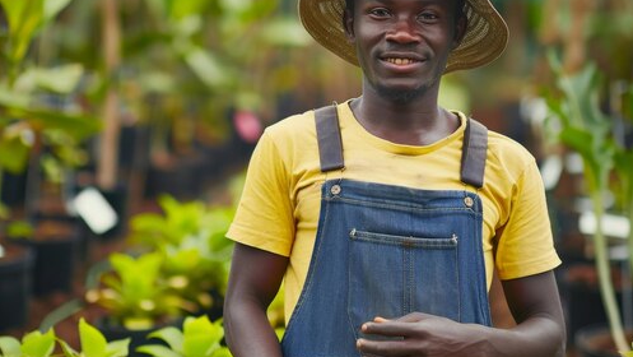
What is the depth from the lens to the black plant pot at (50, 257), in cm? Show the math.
Edges: (48, 219), (48, 295)
Real size parallel to the image plane ≈ 36.1 cm
Apparent size = 295 − 219 = 76 px
Focal length ≈ 940 px
Depth = focal length × real size / apparent size = 940 × 36.1 / 76 = 446.5 cm
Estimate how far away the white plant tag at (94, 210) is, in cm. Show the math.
Edges: (79, 191), (112, 229)
Real size parallel to the image plane ≈ 19.7 cm
Apparent size = √((112 − 79)² + (229 − 191)²) = 50 px
Depth = focal length × real size / apparent size = 940 × 19.7 / 50 = 370.4 cm
